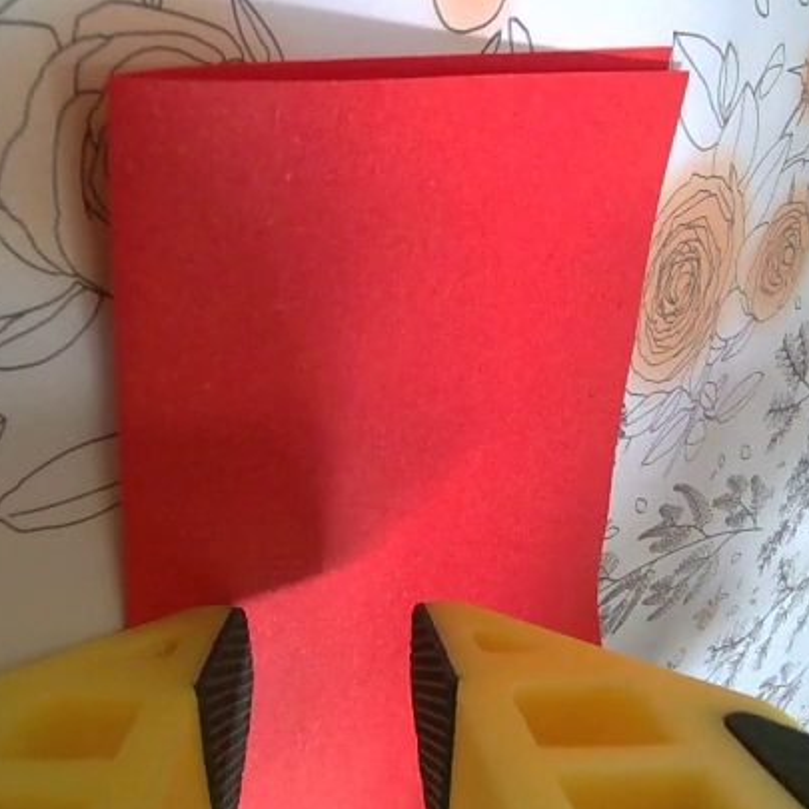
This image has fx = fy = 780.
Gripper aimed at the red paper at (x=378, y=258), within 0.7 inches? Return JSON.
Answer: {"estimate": false}
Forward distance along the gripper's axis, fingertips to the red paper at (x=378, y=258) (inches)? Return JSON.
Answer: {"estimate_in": 0.6}
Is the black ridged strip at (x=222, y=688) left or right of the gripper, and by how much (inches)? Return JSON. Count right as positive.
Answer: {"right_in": -0.4}
